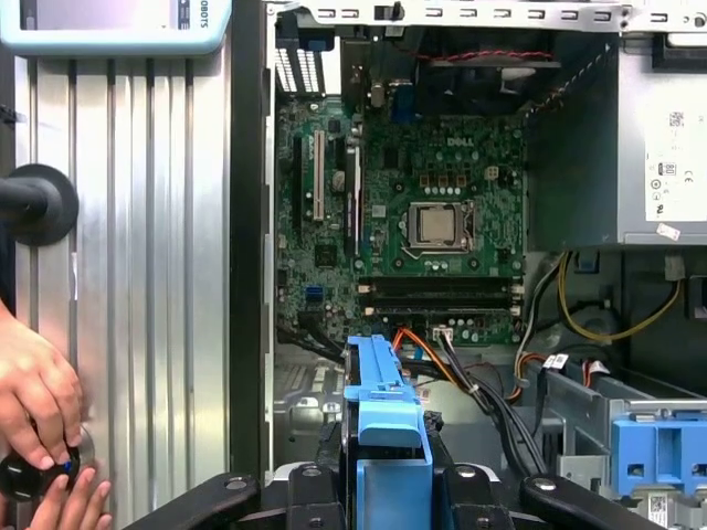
<question>In this image, is the spot at <500, 194> over 20 cm away from the camera?</question>
<answer>Yes.</answer>
<question>In this image, is the motherboard @ <409, 167> over 30 cm away from the camera?</question>
<answer>Yes.</answer>
<question>In this image, is the spot at <119, 454> over 30 cm away from the camera?</question>
<answer>Yes.</answer>
<question>In this image, is the spot at <211, 269> over 77 cm away from the camera?</question>
<answer>No.</answer>
<question>In this image, is the spot at <574, 288> over 81 cm away from the camera?</question>
<answer>No.</answer>
<question>In this image, is the spot at <323, 242> over 20 cm away from the camera?</question>
<answer>Yes.</answer>
